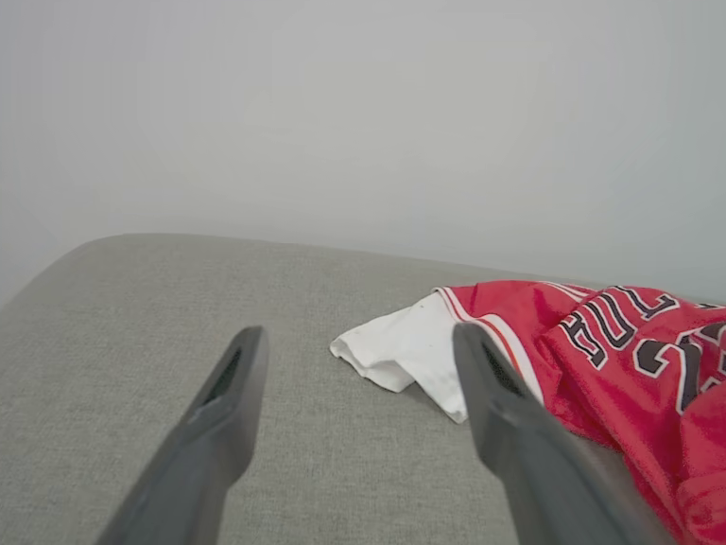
the point at (181,144) vs the garment at pixel (704,395), which is further away -> The point at (181,144)
the point at (511,395) vs the point at (572,55), which is further away -> The point at (572,55)
the point at (75,410) vs the point at (529,119), which is further away -> The point at (529,119)
